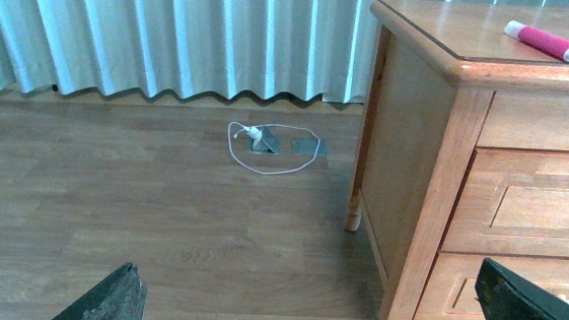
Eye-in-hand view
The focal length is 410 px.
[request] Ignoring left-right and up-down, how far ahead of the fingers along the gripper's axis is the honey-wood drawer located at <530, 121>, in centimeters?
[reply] About 32.5 cm
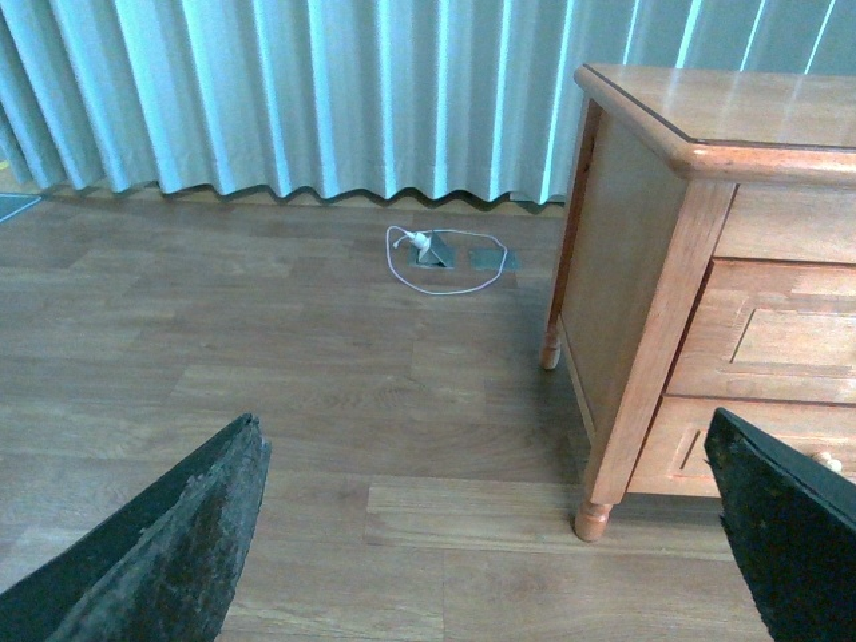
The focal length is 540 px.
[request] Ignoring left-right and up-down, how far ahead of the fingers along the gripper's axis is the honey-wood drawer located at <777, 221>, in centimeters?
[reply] About 32.8 cm
